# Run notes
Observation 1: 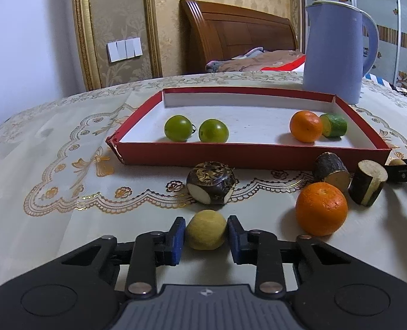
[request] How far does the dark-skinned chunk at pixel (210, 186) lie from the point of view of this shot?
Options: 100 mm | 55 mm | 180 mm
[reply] 180 mm
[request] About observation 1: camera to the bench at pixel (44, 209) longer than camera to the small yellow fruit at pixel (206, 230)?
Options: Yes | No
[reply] Yes
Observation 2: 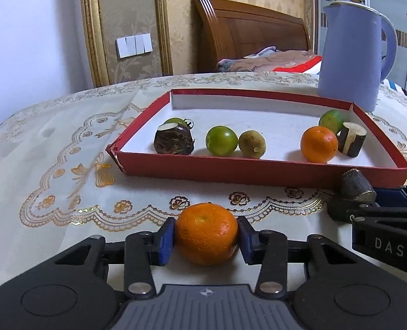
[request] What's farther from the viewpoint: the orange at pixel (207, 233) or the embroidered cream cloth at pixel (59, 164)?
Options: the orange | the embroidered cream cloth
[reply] the embroidered cream cloth
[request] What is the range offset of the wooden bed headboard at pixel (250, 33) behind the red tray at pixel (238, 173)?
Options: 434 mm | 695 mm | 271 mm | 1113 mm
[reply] 1113 mm
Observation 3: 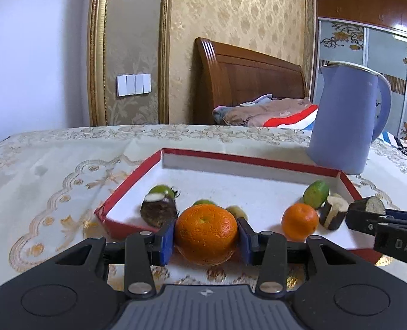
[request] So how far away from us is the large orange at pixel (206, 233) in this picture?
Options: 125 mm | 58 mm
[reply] 125 mm
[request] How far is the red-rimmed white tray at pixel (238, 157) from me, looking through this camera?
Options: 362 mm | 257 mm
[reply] 362 mm
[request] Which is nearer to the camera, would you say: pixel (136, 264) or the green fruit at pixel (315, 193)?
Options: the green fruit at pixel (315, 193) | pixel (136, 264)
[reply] pixel (136, 264)
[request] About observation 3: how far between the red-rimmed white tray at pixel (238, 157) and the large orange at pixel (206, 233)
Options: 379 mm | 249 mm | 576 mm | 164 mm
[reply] 249 mm
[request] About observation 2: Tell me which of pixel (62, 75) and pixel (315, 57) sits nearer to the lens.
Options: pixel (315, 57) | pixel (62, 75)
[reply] pixel (62, 75)
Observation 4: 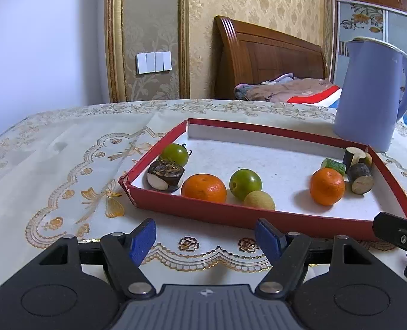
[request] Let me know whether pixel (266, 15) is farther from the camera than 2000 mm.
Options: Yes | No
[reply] No
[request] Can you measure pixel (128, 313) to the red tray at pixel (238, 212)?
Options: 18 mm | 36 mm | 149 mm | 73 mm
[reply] 149 mm
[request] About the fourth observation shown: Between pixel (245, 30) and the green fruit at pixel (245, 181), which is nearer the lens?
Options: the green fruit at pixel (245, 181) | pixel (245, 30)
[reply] the green fruit at pixel (245, 181)
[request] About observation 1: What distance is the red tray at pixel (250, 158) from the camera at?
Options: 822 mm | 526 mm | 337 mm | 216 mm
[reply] 216 mm
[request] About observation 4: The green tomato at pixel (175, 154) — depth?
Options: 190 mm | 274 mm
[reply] 274 mm
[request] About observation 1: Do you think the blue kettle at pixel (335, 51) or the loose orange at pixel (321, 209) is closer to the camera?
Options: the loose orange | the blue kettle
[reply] the loose orange
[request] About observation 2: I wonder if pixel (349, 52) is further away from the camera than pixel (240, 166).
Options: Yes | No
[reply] Yes
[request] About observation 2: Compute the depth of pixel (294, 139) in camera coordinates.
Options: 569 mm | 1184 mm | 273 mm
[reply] 273 mm
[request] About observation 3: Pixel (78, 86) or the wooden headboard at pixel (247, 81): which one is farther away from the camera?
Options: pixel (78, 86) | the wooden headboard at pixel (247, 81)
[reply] the wooden headboard at pixel (247, 81)
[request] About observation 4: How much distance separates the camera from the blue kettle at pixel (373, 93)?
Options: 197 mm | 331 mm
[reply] 331 mm
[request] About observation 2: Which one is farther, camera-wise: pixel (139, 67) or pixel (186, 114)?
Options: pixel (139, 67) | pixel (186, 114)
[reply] pixel (139, 67)
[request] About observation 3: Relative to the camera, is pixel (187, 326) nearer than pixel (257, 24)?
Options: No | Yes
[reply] Yes
